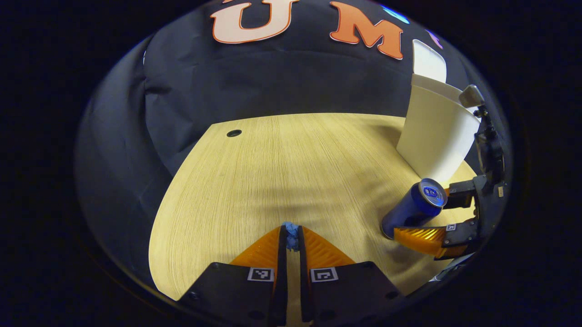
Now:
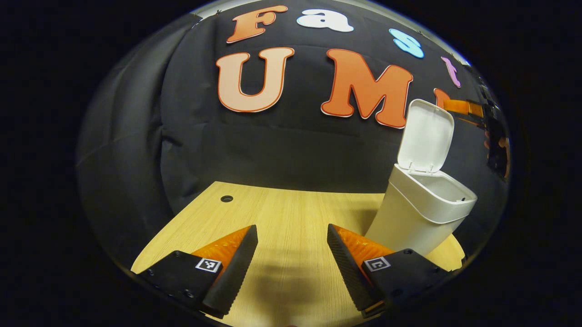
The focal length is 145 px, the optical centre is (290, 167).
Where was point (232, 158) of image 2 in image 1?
[234, 87]
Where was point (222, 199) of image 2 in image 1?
[228, 135]
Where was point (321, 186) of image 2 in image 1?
[334, 107]
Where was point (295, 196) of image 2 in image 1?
[310, 119]
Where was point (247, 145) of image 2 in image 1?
[253, 68]
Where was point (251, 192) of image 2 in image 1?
[259, 121]
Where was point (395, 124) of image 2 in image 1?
[395, 55]
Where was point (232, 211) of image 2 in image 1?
[248, 142]
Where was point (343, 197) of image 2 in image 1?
[356, 118]
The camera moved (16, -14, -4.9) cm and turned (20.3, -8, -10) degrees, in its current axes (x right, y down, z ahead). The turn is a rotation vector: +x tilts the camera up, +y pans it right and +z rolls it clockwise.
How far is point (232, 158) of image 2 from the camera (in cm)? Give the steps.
Match in image 1: (234, 87)
Lens distortion: too large to triangulate
Estimated depth ≈ 58.3 cm
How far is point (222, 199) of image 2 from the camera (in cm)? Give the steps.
Match in image 1: (228, 135)
Lens distortion: too large to triangulate
Estimated depth ≈ 58.0 cm
